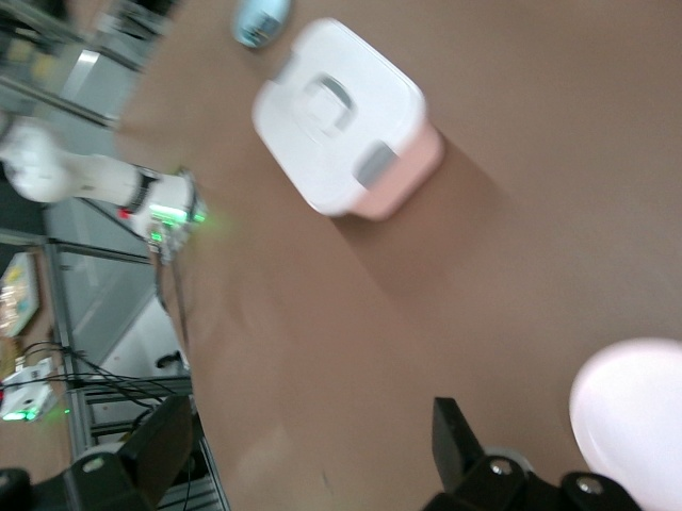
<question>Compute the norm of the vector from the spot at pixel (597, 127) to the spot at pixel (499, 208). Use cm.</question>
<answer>The straight-line distance between the spot at pixel (597, 127) and the spot at pixel (499, 208) is 17 cm.</answer>
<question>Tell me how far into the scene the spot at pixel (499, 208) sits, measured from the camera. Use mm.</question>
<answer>The camera is separated from the spot at pixel (499, 208) by 628 mm.</answer>
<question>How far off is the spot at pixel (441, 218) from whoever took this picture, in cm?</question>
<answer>The estimated depth of the spot at pixel (441, 218) from the camera is 68 cm.</answer>
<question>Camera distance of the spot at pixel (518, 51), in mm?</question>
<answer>In camera coordinates, the spot at pixel (518, 51) has a depth of 655 mm.</answer>
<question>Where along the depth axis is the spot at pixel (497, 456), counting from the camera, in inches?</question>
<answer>Seen from the camera, the spot at pixel (497, 456) lies at a depth of 4 in.</answer>
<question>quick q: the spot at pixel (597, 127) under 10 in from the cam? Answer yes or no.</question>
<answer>No</answer>
